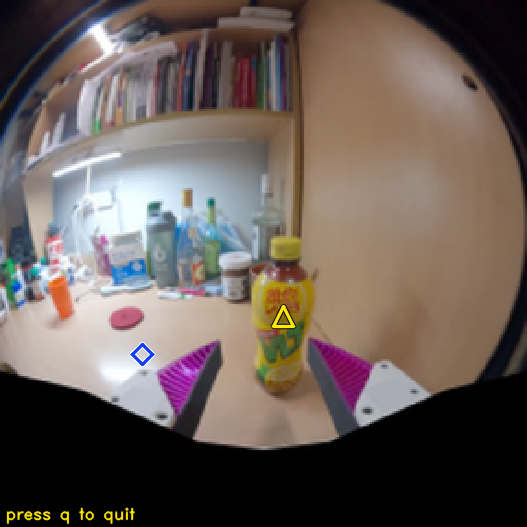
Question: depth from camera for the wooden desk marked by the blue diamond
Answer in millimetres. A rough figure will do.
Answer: 288 millimeters

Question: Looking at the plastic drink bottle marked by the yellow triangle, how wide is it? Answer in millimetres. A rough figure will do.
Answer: 59 millimeters

